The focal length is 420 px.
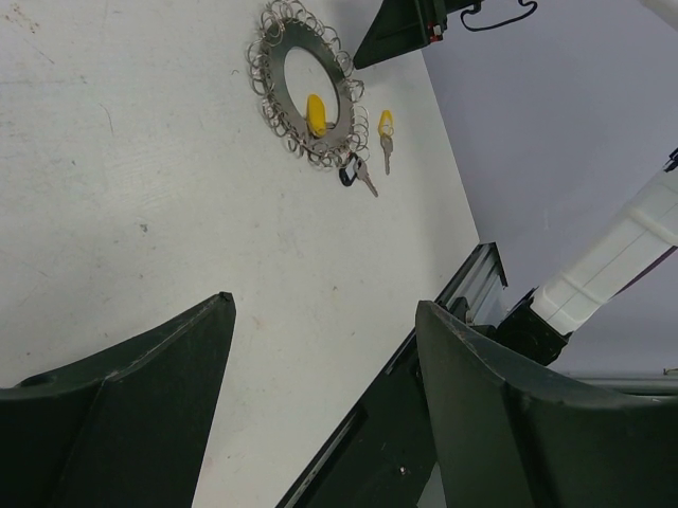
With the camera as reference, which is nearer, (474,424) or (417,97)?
(474,424)

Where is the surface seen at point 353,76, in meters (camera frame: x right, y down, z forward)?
(0.020, -0.215, 0.491)

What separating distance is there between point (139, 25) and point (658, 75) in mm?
655

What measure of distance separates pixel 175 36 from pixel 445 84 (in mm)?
536

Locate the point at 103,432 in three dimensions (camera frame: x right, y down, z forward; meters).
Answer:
(-0.040, 0.029, 0.070)

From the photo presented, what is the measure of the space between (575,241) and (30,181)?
2.471 feet

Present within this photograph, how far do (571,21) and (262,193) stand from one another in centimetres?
55.6

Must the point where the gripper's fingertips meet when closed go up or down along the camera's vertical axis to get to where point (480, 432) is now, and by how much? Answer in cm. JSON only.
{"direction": "down", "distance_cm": 1.7}

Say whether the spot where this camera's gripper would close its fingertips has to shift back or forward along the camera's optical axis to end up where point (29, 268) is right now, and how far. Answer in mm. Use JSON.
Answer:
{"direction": "forward", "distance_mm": 60}

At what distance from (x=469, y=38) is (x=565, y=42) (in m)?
0.142

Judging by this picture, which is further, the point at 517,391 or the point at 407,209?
the point at 407,209

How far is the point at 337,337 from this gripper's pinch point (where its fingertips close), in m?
0.249

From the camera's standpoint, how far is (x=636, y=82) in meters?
0.585

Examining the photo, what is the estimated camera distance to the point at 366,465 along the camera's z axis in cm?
39.4

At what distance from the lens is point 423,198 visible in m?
0.587

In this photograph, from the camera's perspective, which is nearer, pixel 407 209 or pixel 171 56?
pixel 171 56

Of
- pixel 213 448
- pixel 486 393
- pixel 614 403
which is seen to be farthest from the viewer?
pixel 213 448

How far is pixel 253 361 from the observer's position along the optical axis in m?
0.311

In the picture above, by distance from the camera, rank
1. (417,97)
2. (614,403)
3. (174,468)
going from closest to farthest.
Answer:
1. (614,403)
2. (174,468)
3. (417,97)

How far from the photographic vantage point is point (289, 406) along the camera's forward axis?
33.1 centimetres

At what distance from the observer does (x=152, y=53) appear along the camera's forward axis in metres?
0.284

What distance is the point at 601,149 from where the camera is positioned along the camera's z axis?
2.091 feet

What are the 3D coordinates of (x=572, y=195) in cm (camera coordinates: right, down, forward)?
(38.9, -10.5, 68.2)

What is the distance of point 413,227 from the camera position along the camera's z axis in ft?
1.803

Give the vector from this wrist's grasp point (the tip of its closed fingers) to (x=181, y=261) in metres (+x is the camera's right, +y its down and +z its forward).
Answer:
(-0.098, -0.015, 0.128)

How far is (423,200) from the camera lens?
23.08 inches

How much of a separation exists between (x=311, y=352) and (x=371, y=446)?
4.92 inches
